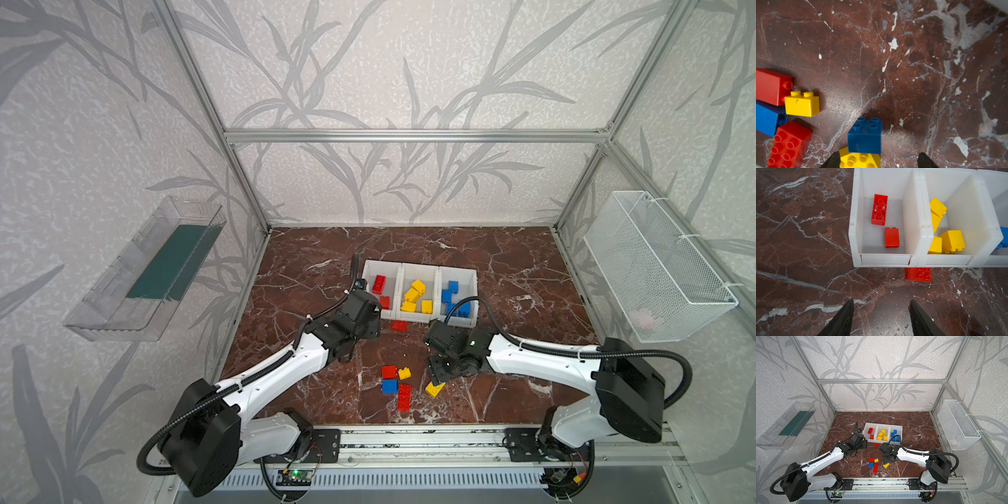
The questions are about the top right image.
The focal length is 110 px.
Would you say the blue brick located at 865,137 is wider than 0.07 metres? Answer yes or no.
no
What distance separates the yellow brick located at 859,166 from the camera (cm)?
12.0 centimetres
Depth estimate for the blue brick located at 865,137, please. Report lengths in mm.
101 millimetres
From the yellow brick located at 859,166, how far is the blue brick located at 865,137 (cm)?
4.4 centimetres
